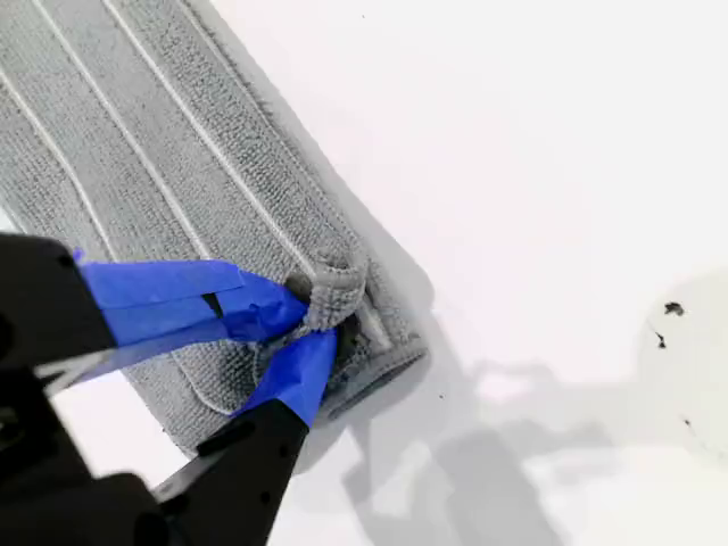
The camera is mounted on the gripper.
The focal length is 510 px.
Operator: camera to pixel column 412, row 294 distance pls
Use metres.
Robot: roughly 0.159 m
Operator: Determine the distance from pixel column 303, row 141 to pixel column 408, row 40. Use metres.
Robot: roughly 0.044 m
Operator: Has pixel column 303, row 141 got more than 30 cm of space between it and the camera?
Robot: no
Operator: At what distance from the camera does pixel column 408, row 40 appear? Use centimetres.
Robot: roughly 14.9 cm
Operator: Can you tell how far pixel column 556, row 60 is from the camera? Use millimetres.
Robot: roughly 133 mm
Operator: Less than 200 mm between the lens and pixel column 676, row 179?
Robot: yes
